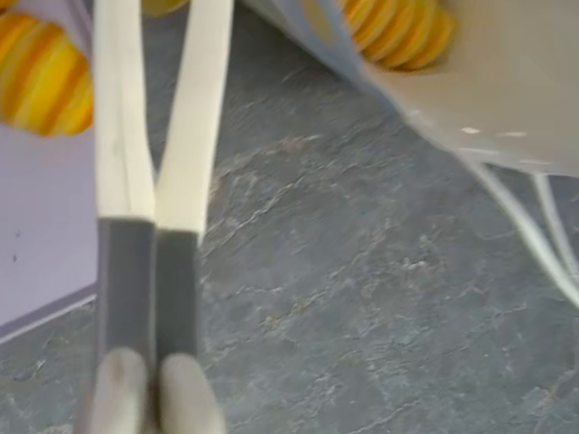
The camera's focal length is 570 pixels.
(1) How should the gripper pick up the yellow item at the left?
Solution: Gently, without squashing it
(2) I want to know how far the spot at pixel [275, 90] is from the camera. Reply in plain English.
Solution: The spot at pixel [275, 90] is at a depth of 18.2 inches.
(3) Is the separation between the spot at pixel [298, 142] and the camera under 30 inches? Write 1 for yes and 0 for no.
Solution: 1
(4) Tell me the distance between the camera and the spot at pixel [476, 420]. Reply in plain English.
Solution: Along the camera's viewing axis, the spot at pixel [476, 420] is 18.6 inches out.
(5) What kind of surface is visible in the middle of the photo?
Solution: A grey, stone-like surface
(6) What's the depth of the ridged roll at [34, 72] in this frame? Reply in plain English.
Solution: As far as I can tell, the ridged roll at [34, 72] is 12.7 inches from the camera.
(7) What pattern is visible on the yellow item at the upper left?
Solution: It has ridged bands in alternating lighter yellow and deeper orange.
